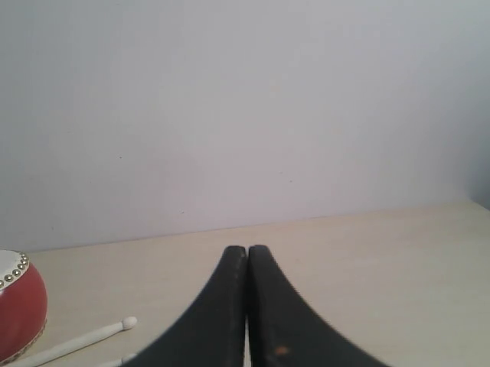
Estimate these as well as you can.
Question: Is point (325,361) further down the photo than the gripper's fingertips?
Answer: Yes.

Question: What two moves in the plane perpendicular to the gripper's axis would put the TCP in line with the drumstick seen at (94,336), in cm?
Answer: The gripper should go 17.8 cm to the left and 27.3 cm down.

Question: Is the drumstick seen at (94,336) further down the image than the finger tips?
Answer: Yes.

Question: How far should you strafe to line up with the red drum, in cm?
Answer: About 25.5 cm to the left.

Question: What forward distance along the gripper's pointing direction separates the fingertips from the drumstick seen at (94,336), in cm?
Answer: 25.9 cm from the fingertips.

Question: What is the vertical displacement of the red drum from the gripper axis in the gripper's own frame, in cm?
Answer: 21.2 cm down.

